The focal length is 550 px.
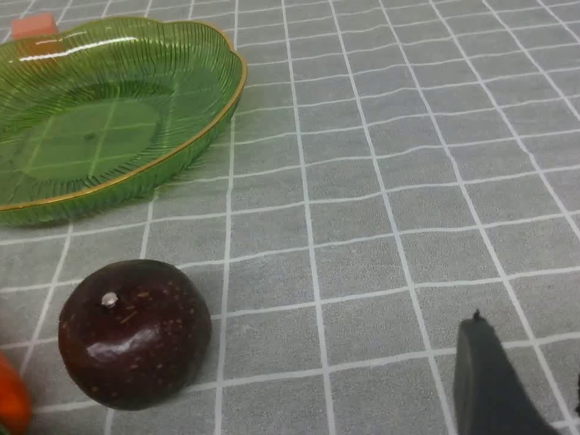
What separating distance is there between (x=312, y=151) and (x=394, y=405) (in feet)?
0.654

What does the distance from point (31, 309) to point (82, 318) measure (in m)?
0.096

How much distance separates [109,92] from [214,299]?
0.863 feet

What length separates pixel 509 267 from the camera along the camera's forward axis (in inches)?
11.16

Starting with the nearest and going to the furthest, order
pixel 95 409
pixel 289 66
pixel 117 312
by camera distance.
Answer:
pixel 117 312 < pixel 95 409 < pixel 289 66

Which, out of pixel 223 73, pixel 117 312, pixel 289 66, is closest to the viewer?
pixel 117 312

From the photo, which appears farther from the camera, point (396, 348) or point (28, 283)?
point (28, 283)

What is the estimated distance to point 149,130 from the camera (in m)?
0.433

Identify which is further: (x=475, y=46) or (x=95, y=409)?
(x=475, y=46)

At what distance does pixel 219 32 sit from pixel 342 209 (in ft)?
0.650

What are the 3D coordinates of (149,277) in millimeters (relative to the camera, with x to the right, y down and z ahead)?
(-60, 26, 240)

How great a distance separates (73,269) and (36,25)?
10.83 inches

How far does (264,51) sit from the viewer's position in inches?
20.24

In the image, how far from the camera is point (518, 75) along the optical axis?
42.5 cm

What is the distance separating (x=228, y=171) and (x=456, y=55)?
0.748 ft

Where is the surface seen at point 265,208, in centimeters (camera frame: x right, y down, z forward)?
(-1.5, -0.6, 34.7)

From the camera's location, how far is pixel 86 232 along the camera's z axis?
352 mm

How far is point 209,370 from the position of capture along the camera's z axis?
0.863 ft

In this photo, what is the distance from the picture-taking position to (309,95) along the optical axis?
445mm

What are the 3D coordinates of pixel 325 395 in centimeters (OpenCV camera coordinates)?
(1.6, 8.0, 24.4)

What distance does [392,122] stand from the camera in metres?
0.399

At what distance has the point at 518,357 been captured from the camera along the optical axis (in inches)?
9.62

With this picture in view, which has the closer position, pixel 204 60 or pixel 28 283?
pixel 28 283
